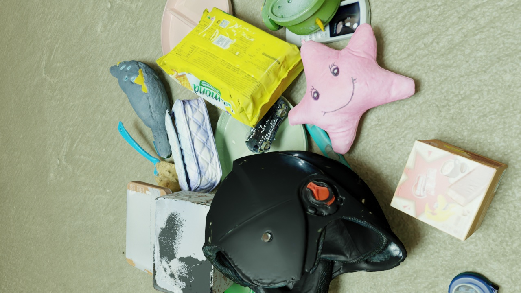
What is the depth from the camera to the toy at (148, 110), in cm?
90.3
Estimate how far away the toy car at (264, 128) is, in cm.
65.1
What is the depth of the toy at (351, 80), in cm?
57.0
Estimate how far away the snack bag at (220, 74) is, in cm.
64.9
